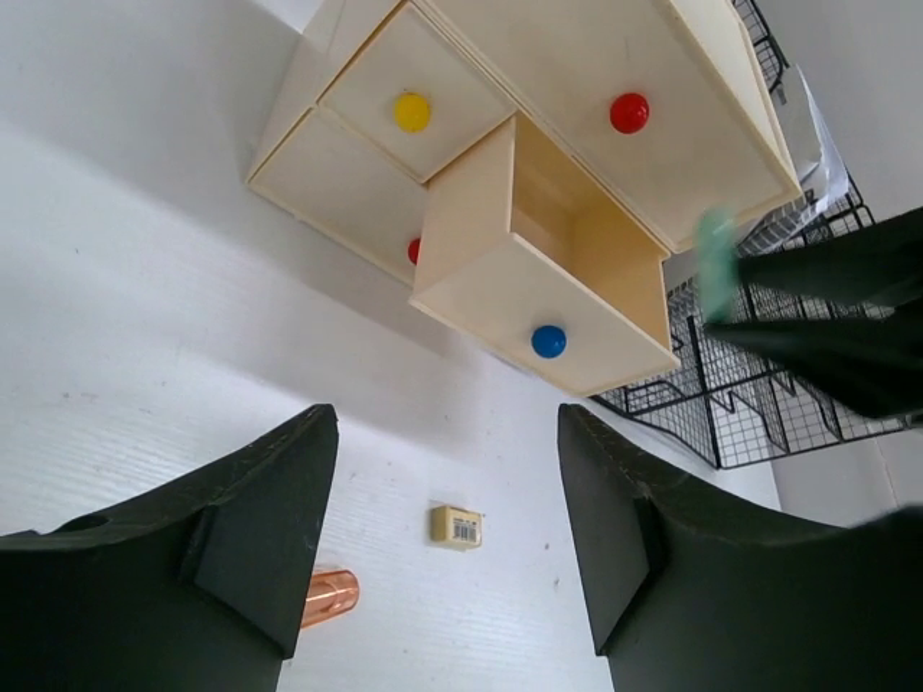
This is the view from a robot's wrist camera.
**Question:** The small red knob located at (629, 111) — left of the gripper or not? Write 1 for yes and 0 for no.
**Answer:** 0

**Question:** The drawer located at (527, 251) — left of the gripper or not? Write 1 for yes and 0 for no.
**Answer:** 0

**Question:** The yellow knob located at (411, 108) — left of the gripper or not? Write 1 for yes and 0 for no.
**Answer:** 1

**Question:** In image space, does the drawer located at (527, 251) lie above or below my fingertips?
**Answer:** above

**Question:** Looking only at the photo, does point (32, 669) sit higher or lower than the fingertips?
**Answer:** lower

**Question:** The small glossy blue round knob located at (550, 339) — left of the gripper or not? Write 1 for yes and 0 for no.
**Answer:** 0

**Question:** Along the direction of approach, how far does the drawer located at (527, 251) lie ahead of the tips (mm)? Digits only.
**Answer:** 115

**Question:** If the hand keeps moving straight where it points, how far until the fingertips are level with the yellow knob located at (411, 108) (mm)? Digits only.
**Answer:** 195

